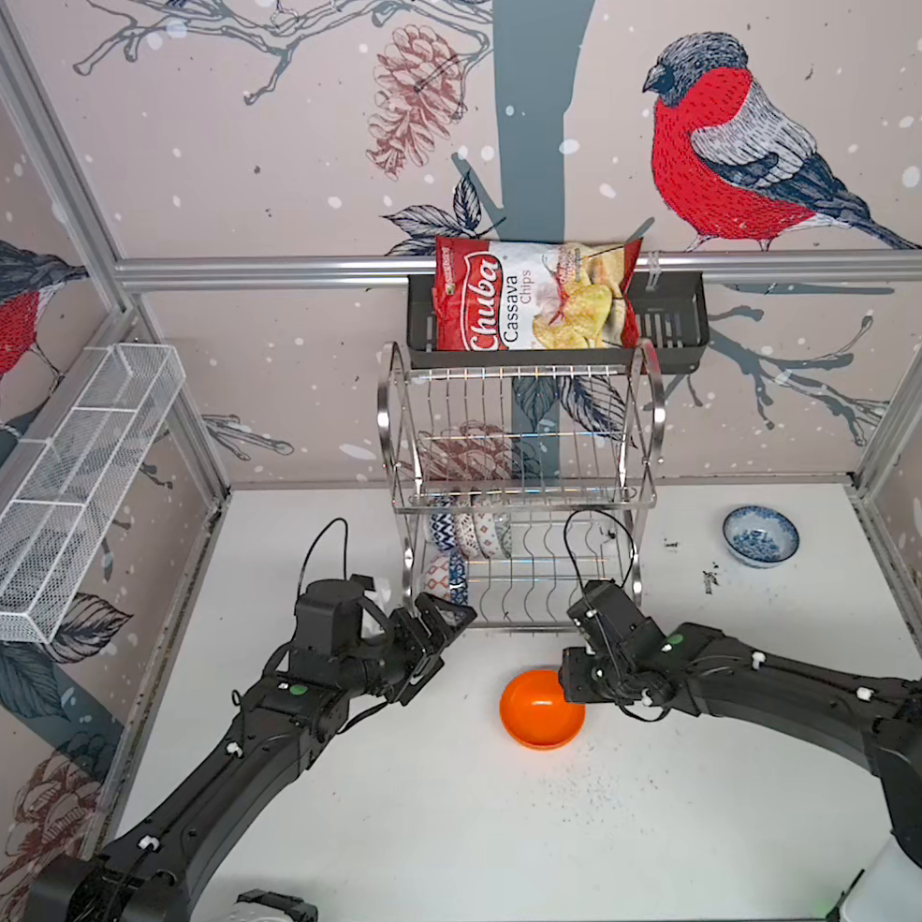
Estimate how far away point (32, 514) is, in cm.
76.8
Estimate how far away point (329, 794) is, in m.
0.880
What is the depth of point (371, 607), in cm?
67.3
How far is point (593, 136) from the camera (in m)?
0.878
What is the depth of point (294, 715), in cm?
59.1
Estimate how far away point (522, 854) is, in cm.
83.7
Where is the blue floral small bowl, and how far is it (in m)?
(756, 534), 1.146 m
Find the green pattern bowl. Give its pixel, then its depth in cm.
(505, 530), 111.3 cm
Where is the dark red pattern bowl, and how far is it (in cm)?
(466, 525), 100.5 cm
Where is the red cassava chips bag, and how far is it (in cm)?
(528, 295), 90.3 cm
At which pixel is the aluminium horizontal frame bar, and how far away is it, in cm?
(128, 263), 95.9 cm
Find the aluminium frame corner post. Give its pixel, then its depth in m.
(30, 101), 0.787 m
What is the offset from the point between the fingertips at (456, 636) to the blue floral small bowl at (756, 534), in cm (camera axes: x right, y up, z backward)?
48.2, 12.7, -31.0
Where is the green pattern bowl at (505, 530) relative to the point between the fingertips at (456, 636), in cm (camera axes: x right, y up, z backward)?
6.0, 13.4, -27.7
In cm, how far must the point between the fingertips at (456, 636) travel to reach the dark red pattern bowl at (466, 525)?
21.9
